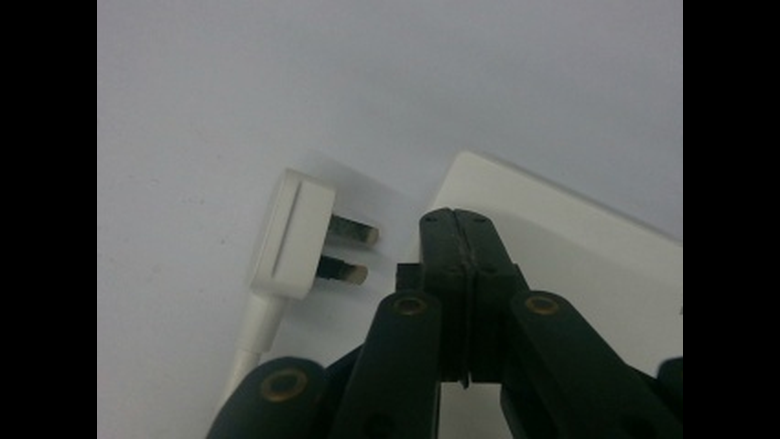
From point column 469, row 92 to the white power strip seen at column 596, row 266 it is 7.8 centimeters.
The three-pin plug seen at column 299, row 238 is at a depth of 11.2 centimeters.
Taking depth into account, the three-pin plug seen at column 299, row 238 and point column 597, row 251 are 8.4 centimeters apart.
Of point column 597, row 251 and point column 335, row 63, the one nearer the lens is point column 597, row 251.
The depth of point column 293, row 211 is 11.2 centimeters.
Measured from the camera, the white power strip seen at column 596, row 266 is 10.8 centimeters away.
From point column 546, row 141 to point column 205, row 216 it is 12.8 centimeters.
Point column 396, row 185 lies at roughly 14.5 centimeters from the camera.
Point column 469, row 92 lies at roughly 14.8 centimeters from the camera.
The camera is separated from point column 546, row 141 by 14.1 centimeters.
